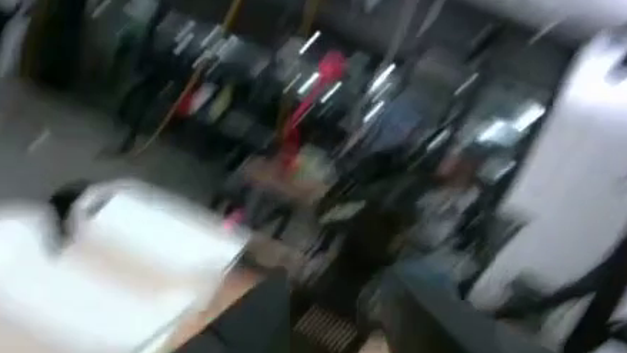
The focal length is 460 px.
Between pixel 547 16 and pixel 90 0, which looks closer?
pixel 547 16

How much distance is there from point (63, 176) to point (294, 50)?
6.777 feet

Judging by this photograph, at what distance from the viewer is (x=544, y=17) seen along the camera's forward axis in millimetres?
3344

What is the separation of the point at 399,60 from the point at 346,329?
3.16 metres

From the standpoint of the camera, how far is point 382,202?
0.60 m

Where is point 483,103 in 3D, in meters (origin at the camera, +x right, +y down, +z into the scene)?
(1.229, -0.522, 3.445)

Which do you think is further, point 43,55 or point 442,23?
point 43,55

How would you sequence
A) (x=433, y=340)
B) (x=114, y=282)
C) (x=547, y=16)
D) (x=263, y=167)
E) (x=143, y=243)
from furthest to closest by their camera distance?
(x=547, y=16) > (x=263, y=167) > (x=143, y=243) > (x=114, y=282) > (x=433, y=340)

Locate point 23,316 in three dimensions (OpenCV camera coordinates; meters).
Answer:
(-0.185, 0.089, 0.280)

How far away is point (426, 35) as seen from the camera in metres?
3.56

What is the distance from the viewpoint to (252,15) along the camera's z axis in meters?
3.79

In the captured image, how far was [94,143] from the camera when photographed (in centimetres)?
411.0

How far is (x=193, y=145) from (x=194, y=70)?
62.6cm

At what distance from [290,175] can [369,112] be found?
141.6cm

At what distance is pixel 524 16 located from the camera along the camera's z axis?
3.38 metres

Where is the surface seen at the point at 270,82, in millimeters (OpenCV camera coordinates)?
(-355, -762, 3825)

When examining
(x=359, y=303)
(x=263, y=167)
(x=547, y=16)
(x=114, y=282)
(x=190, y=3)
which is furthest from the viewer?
(x=190, y=3)

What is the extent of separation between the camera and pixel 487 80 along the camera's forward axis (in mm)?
3462

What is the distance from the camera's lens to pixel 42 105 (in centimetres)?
408.8

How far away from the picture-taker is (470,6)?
3477 millimetres

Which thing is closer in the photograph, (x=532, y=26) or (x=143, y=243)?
(x=143, y=243)

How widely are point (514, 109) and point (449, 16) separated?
0.83 metres

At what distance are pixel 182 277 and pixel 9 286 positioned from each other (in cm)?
16.9
